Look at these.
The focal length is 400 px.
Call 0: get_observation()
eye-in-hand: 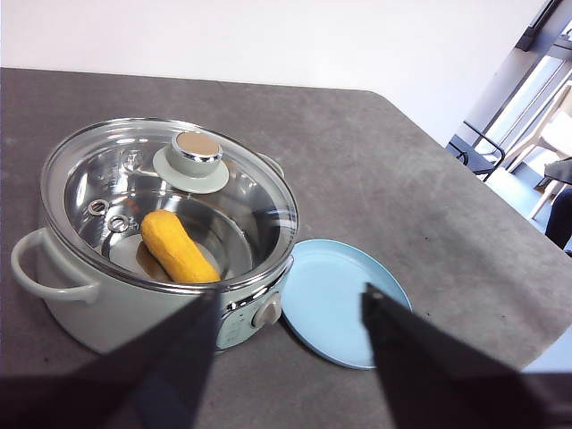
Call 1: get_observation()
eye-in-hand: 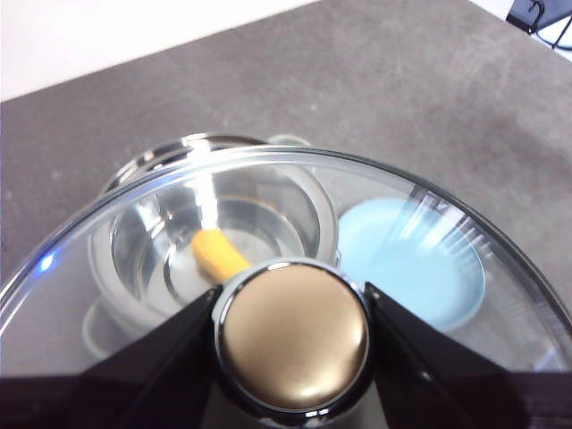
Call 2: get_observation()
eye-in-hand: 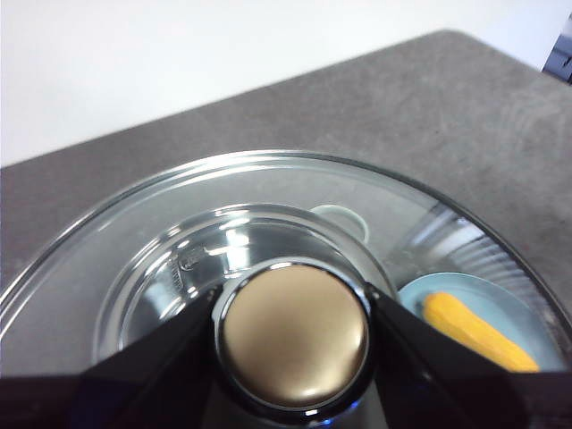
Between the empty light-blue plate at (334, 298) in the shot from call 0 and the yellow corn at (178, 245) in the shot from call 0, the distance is 232 mm.
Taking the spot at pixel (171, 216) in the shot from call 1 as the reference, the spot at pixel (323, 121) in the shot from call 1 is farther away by 512 mm.
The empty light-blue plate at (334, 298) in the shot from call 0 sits 543 mm from the camera.
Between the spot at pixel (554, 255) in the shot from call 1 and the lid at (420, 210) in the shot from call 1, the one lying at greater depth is the spot at pixel (554, 255) in the shot from call 1.
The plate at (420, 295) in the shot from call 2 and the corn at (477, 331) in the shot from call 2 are 70 mm apart.
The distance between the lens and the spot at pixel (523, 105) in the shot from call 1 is 743 mm.
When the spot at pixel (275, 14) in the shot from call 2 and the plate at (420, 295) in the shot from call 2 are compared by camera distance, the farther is the spot at pixel (275, 14) in the shot from call 2.
